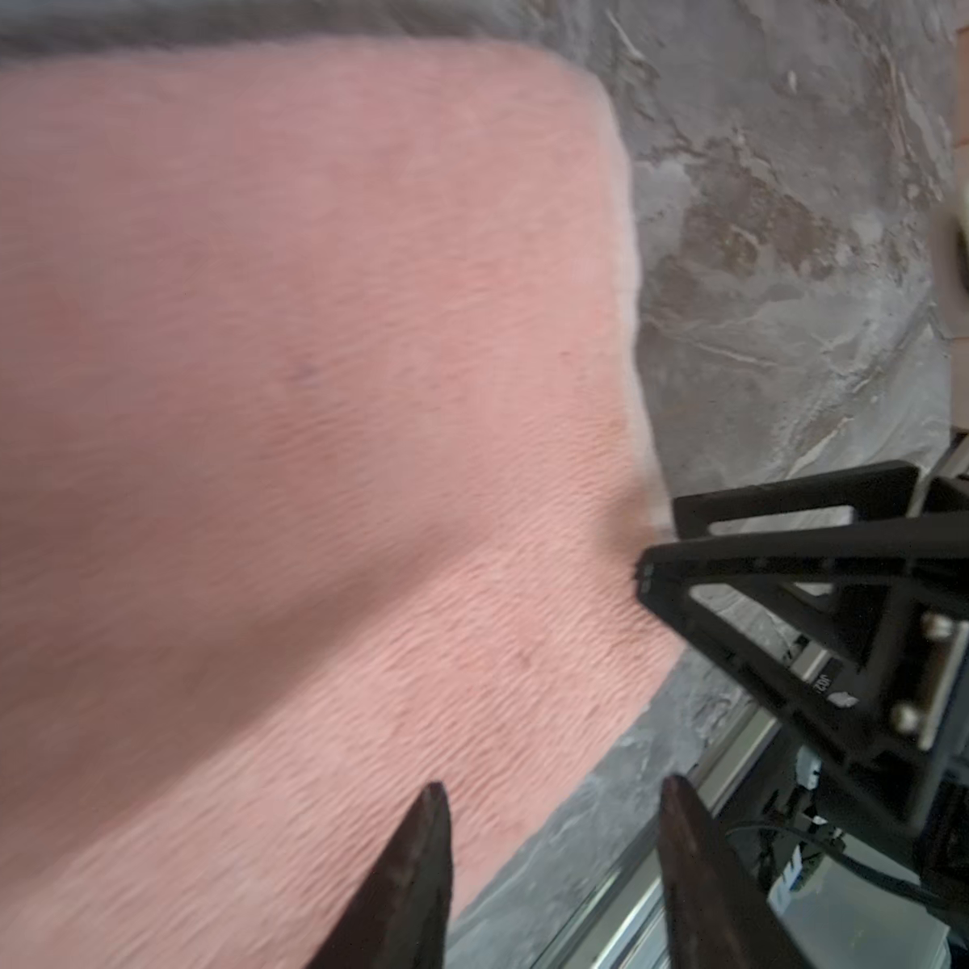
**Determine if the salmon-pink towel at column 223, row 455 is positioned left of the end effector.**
Yep.

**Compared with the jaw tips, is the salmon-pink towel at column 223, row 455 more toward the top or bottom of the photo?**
The salmon-pink towel at column 223, row 455 is closer to the top edge than the jaw tips.

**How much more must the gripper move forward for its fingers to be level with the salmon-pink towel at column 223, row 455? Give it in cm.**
I'd say 2.8 cm.

